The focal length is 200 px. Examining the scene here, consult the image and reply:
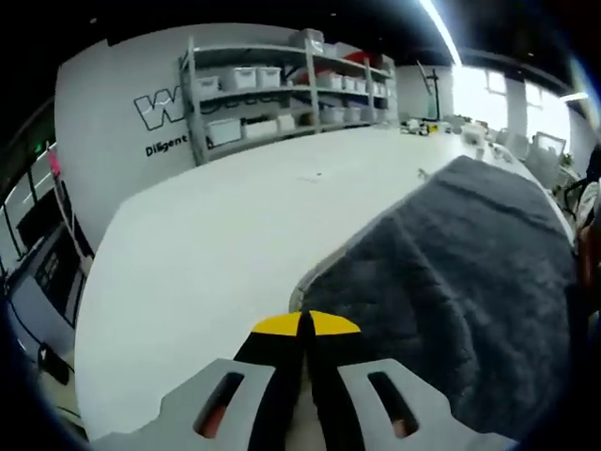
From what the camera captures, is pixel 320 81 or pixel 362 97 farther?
pixel 362 97

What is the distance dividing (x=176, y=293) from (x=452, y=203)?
36.6 centimetres

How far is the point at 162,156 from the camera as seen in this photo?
1.793m

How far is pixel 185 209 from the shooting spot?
337 millimetres

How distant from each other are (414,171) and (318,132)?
2.366 meters

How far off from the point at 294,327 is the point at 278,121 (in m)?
2.691

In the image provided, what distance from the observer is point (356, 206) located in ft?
0.860

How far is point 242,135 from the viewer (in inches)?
85.44

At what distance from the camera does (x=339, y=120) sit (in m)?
2.881

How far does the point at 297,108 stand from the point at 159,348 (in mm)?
3341

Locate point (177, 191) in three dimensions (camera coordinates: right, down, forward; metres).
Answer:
(-0.349, -0.092, 0.467)

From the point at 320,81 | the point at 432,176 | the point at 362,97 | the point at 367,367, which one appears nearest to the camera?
the point at 367,367

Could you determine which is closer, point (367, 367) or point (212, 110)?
point (367, 367)

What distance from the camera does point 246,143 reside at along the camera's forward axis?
2034mm

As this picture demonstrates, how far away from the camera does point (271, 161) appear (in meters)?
0.565

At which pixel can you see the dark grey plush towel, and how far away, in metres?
[451,272], 0.134 metres

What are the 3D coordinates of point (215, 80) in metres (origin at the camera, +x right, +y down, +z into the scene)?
(-0.916, -1.490, 1.511)

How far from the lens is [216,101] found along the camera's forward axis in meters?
1.973
